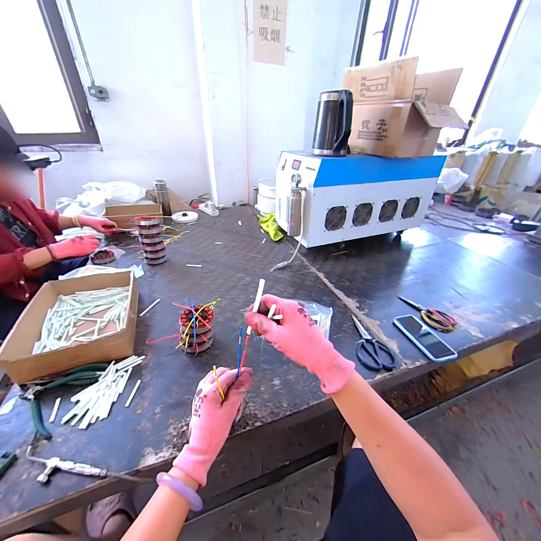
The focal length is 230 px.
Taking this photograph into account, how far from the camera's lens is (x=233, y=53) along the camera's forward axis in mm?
1321

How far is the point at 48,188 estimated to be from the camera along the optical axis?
165.0cm

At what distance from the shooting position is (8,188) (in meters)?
0.90

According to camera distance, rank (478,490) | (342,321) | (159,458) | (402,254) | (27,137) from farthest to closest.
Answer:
(27,137) > (402,254) > (478,490) > (342,321) > (159,458)

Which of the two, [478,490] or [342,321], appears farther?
[478,490]

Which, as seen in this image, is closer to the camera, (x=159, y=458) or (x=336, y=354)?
(x=336, y=354)

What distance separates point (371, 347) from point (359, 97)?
3.348 feet

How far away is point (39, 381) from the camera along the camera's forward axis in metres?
0.53

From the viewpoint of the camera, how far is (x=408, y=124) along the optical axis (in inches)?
34.54

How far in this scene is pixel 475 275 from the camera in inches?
45.69

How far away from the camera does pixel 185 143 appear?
2012mm

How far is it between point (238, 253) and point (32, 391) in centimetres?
79.3

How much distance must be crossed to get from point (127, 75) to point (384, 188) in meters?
1.85

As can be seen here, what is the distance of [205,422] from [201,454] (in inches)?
1.43

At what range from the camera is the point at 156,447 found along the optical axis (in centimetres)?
44.2

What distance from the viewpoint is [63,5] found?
4.250ft

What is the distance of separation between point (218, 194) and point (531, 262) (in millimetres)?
1912

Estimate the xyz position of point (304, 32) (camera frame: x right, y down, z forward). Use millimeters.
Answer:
(200, -1390, 1364)

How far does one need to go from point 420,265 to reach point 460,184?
4.184 feet

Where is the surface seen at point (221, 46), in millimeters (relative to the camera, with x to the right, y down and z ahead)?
(-269, -1237, 1289)

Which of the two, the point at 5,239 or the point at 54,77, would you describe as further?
the point at 54,77

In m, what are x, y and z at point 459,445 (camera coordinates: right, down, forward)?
(0.748, 0.691, 0.922)

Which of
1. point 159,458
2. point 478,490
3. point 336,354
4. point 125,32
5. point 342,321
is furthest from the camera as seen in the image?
point 125,32
